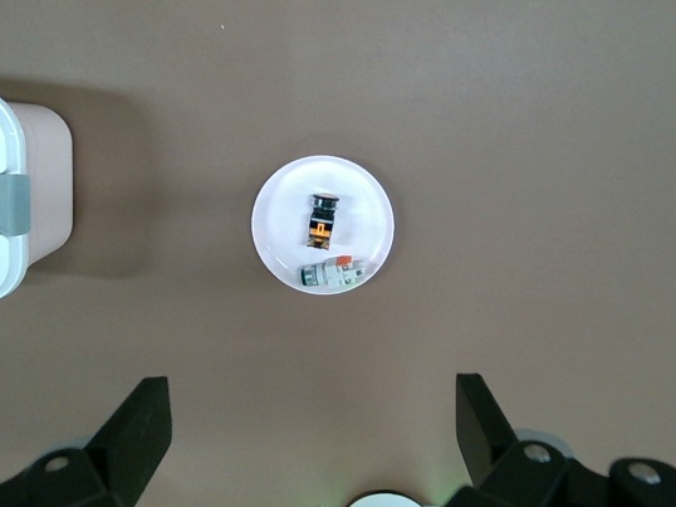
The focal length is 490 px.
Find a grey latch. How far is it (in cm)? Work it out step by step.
Position in the image: (10, 218)
Endpoints: (9, 174), (9, 235)
Span in the image = 235 - 174 = 61 px
True span ≈ 6.4 cm
Depth = focal length × true span / span in the image = 490 × 6.4 / 61 = 51.4 cm
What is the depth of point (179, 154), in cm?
63.9
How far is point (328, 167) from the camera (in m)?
0.625
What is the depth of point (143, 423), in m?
0.129
